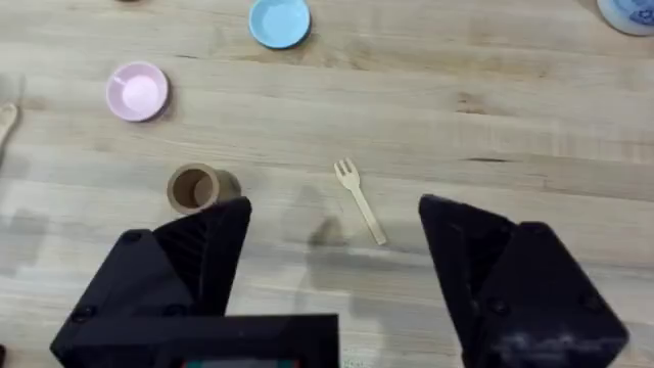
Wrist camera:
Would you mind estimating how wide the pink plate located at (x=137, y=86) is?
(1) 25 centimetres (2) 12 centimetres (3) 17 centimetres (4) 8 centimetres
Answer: (4) 8 centimetres
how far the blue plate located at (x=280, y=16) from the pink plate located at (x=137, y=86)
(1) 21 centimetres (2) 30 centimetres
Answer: (1) 21 centimetres
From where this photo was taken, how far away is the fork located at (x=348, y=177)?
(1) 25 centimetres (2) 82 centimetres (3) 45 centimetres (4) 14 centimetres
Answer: (3) 45 centimetres
